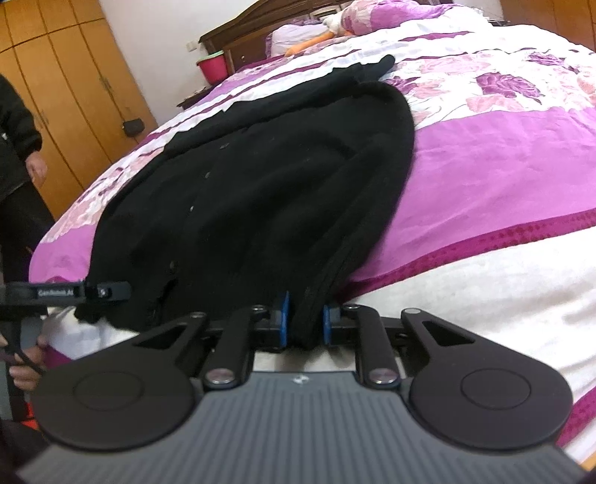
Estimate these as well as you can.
the surface at <507, 88>–the surface at <230, 334> distance ... 0.330 m
the surface at <252, 141> / the surface at <82, 243> distance ... 0.310 m
the surface at <466, 101> distance from the surface at <64, 238> ... 0.666 m
